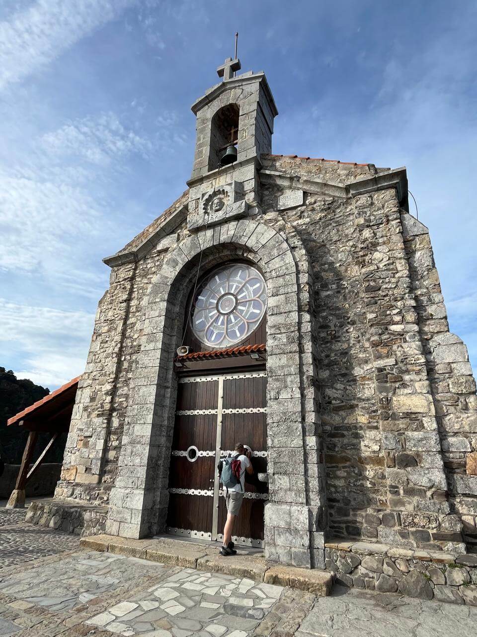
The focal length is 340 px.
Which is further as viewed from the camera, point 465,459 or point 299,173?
point 299,173

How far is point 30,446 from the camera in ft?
28.0

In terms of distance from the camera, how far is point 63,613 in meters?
2.97

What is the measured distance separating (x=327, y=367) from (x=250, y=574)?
8.90 feet

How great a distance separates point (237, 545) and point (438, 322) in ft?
13.4

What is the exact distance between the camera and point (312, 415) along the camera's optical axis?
4.51 m

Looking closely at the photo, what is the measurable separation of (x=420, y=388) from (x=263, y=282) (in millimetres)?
3043

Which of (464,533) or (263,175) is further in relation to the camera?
(263,175)

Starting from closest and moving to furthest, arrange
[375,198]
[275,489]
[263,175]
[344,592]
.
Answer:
1. [344,592]
2. [275,489]
3. [375,198]
4. [263,175]

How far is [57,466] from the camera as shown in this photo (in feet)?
36.3

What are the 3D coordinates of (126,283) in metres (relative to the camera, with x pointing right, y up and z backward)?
(-2.54, 0.78, -7.79)

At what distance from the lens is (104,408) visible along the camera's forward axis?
6656mm

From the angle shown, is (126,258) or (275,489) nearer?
(275,489)

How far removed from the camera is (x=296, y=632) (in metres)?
2.74

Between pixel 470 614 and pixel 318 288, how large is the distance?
13.3 feet

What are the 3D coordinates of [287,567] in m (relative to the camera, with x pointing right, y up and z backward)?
(0.56, -2.81, -3.89)

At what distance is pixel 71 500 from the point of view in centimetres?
624

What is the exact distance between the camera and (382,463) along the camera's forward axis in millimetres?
4301

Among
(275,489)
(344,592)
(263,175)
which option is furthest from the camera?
(263,175)

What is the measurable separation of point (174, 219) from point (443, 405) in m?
6.15

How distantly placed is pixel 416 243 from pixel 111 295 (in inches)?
246

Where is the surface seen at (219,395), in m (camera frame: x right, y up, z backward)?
(-0.32, -1.29, -5.79)

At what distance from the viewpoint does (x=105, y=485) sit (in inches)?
240
